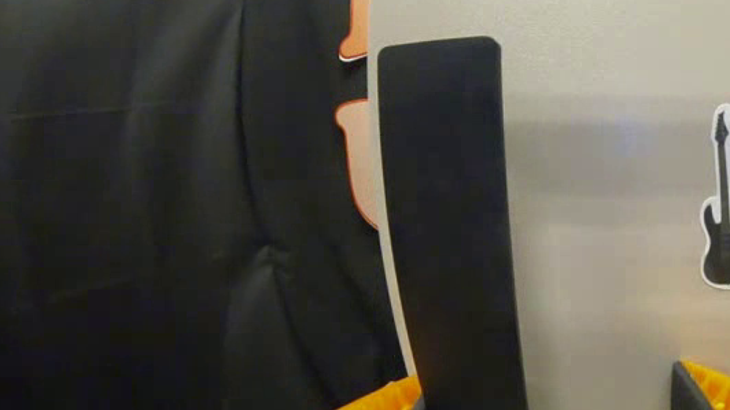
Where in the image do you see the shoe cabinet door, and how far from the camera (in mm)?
(714, 87), 100 mm

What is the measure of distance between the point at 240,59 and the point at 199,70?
12.6cm

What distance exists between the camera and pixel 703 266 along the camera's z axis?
11.0 centimetres

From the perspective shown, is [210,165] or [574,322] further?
[210,165]

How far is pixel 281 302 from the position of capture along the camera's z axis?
1042 mm

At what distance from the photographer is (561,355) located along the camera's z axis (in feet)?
0.449

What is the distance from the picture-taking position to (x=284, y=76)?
3.210 ft

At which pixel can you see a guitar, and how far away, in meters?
[719,209], 0.105 meters

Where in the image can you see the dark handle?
(456,251)

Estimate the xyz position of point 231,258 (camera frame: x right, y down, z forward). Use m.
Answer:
(-0.320, 0.136, 1.009)

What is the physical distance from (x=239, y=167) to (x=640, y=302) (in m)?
0.999

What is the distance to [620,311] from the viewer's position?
0.410ft

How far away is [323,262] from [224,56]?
0.582 meters

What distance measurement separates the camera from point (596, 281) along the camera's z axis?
128 mm

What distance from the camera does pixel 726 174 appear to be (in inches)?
4.04

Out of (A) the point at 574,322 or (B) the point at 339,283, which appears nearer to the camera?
(A) the point at 574,322

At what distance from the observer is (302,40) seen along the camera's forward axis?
953 millimetres

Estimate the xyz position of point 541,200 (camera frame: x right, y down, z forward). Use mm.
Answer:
(55, -1, 132)

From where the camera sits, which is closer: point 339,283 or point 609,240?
point 609,240

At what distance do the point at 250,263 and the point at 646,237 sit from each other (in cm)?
100.3
